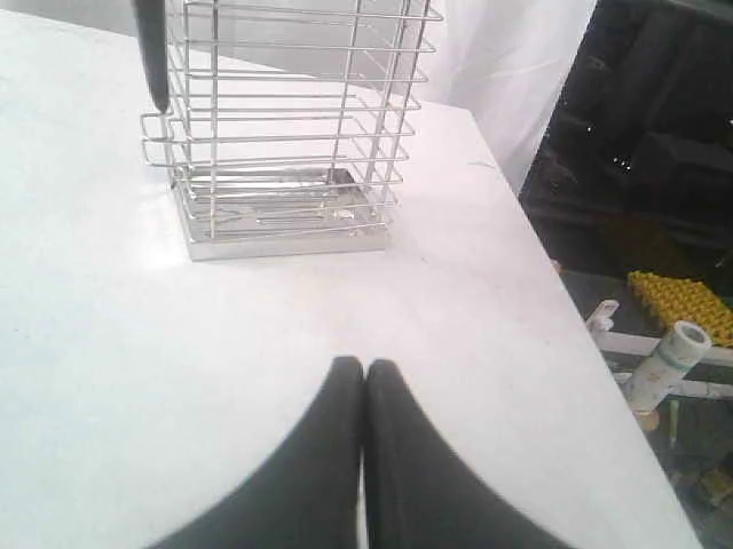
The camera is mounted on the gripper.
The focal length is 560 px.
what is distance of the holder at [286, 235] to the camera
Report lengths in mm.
419 mm or so.
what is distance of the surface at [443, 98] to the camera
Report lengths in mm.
806 mm or so.
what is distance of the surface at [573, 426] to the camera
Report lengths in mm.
334 mm or so.
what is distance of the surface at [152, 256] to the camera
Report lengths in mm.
376 mm or so.
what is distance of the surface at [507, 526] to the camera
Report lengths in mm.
63 mm or so.
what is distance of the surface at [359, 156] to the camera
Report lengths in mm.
562 mm or so.
